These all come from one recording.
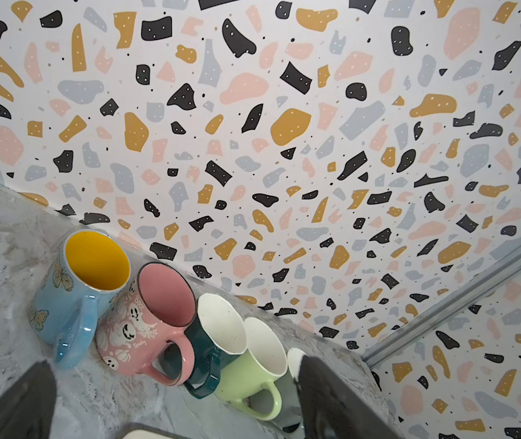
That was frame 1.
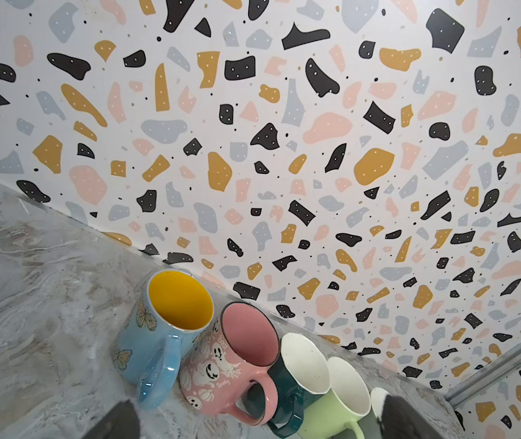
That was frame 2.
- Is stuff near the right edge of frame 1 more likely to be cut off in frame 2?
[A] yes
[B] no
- A
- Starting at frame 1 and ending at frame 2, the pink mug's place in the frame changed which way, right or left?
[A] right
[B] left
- A
